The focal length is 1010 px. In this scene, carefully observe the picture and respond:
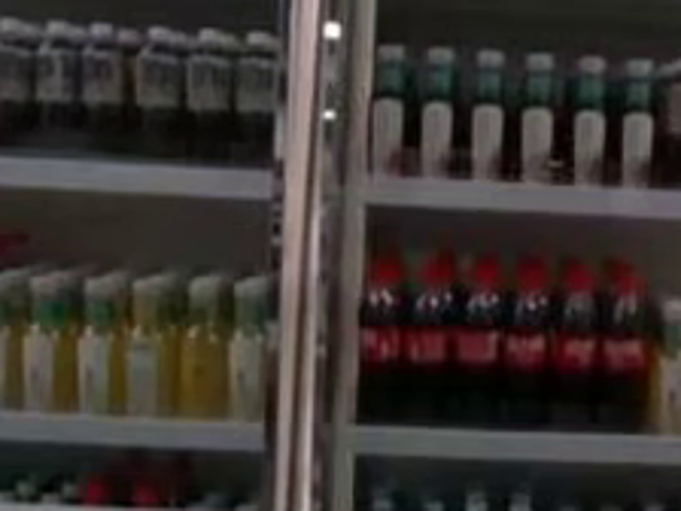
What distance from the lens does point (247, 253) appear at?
5.993 ft

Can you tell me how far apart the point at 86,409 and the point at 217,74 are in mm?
513

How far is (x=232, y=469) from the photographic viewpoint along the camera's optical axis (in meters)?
1.69

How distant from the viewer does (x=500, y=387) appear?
1.45 metres

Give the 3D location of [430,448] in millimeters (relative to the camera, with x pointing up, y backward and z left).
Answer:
(-273, -1417, -131)

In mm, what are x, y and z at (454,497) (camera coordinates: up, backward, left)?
(-389, -1601, -187)

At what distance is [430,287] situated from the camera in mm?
1469

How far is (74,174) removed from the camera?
151.4 centimetres

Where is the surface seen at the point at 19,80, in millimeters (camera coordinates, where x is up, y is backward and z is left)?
(245, -1566, 442)

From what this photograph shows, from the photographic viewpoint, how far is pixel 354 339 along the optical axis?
1.50 m

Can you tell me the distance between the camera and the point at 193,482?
1.66 m

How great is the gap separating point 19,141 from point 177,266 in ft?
1.19

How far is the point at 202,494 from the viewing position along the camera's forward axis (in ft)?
5.38

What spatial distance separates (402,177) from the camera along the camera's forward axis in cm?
149.1
